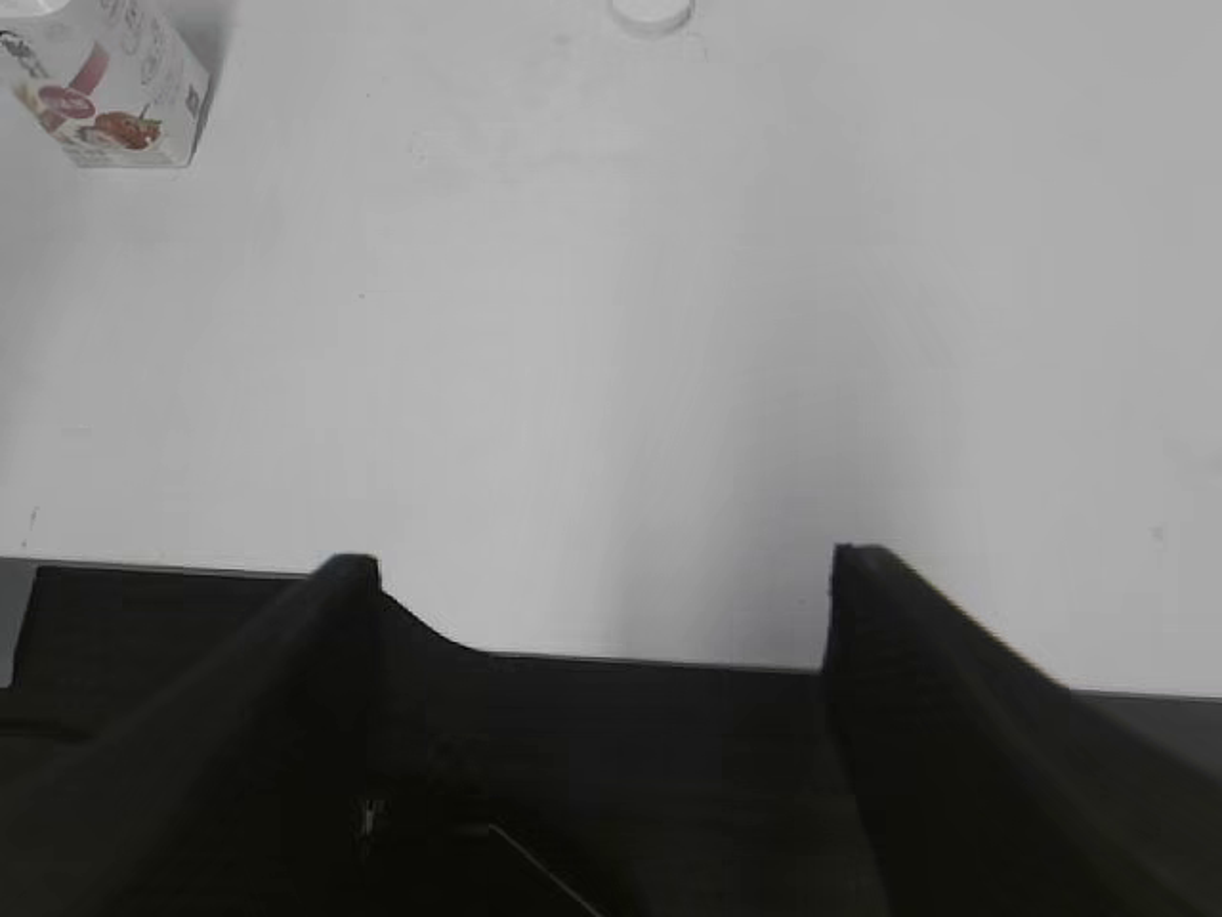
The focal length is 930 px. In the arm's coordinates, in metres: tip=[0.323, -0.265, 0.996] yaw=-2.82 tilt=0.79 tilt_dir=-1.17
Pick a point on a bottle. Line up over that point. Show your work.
Bottle: at (105, 86)
Where the gripper would land: (644, 716)
Offset right in the picture ≈ -0.200 m
Offset up in the picture ≈ 0.231 m
Picture right, in the arm's axes = (cos(yaw), sin(yaw)) = (cos(-2.82), sin(-2.82)) = (-0.949, -0.316)
Picture up, in the arm's axes = (-sin(yaw), cos(yaw)) = (0.316, -0.949)
Move = offset right × picture right + offset up × picture up = -0.200 × (-0.949, -0.316) + 0.231 × (0.316, -0.949) = (0.263, -0.156) m
Target = tip + move = (0.323, -0.265) + (0.263, -0.156) = (0.586, -0.421) m
Distance to move = √(0.263² + (-0.156)²) = 0.306 m
Lined up already (within 0.02 m)? 0.306 ≥ 0.02, so no
